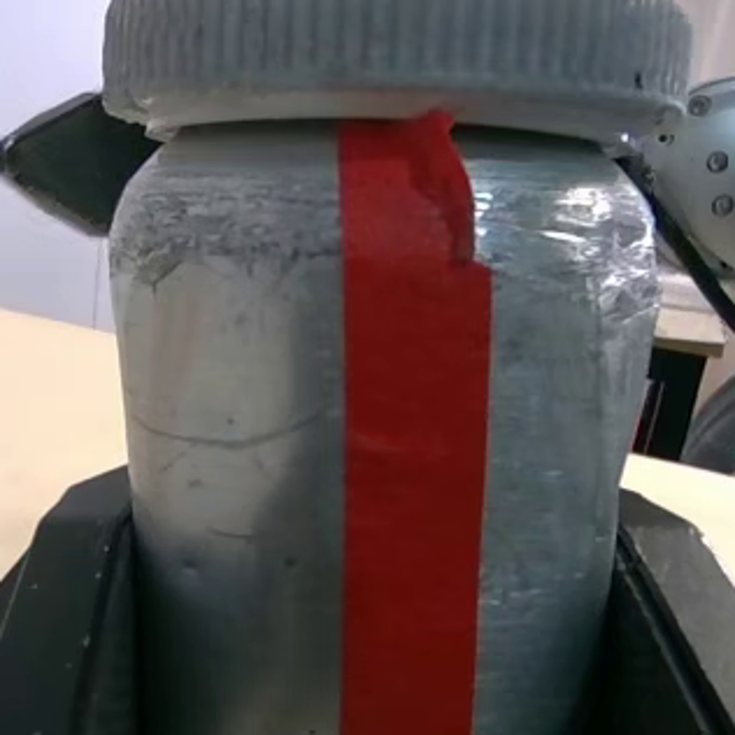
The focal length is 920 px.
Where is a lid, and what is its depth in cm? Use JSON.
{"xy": [396, 33], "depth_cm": 6.1}
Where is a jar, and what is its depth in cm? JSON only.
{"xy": [236, 524], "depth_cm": 6.7}
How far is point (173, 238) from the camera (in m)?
0.066
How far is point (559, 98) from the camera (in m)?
0.063
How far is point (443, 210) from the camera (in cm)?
6.1
